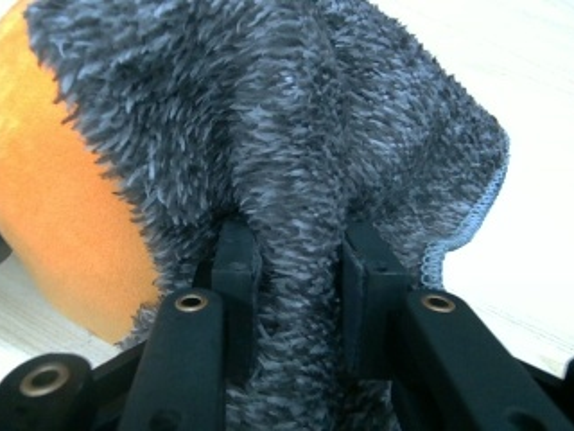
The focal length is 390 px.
What is the distance between the mottled grey fuzzy cloth at [284, 126] and the point at [370, 275], measured point to point? A rough figure will do. Write numbers in words.
Four centimetres.
Can you tell how far the mottled grey fuzzy cloth at [284, 126] is from the camera? A rough figure will do. Write numbers in words.
Eight centimetres.
Give the depth of the point at [174, 47] relative to the camera. A rough figure will do. Write numbers in words.
Seven centimetres.
What's the depth to the point at [298, 327]? A rough figure will do. Write numbers in words.
Eight centimetres.
please estimate depth for the point at [370, 275]
A rough figure will do. Write numbers in words.
Seven centimetres.
distance camera the point at [6, 139]
A rough figure will do. Write numbers in words.
Eight centimetres.
What depth would a depth sensor at the camera report for the point at [321, 410]? A rough figure will do. Write numbers in words.
Eight centimetres.
